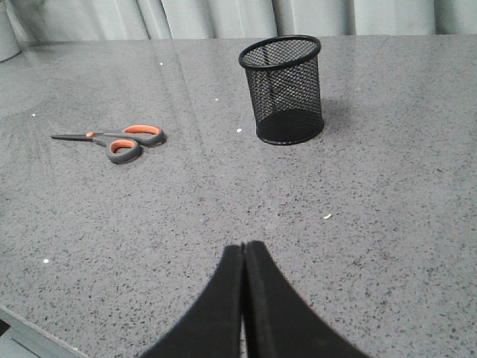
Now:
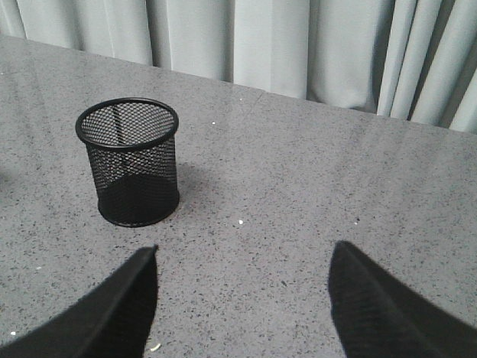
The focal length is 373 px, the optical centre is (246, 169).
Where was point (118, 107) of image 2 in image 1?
[266, 47]
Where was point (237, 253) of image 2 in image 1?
[387, 154]
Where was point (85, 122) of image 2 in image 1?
[243, 59]
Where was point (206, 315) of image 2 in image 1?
[368, 195]
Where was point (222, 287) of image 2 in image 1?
[378, 177]
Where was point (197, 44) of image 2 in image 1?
[318, 5]
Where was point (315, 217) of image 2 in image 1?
[464, 121]
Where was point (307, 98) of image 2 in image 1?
[437, 33]
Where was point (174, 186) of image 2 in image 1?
[319, 109]
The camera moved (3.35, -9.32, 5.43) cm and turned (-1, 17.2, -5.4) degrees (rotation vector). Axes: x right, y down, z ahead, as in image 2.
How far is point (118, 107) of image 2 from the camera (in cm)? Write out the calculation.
Match in image 1: (266, 47)
Lens distortion: small
Without the rotation = (266, 47) rotated by (1, -17.2, 5.4) degrees = (164, 34)
Parallax in y = 34 - 107 = -73 px
Pixels from centre = 34 - 169 = -135 px
Depth = (focal length × move down - pixels from centre × move ahead) / parallax = (373 × (-9.32) - (-135) × 5.43) / (-73) = (-3476.36 - (-733.05)) / (-73) = -2743.31 / (-73) = 37.6 cm
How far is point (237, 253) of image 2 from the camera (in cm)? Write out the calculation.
Match in image 1: (387, 154)
Lens distortion: small
Without the rotation = (387, 154) rotated by (1, -17.2, 5.4) degrees = (270, 156)
Parallax in y = 156 - 253 = -97 px
Pixels from centre = 156 - 169 = -13 px
Depth = (focal length × move down - pixels from centre × move ahead) / parallax = (373 × (-9.32) - (-13) × 5.43) / (-97) = (-3476.36 - (-70.59)) / (-97) = -3405.77 / (-97) = 35.1 cm
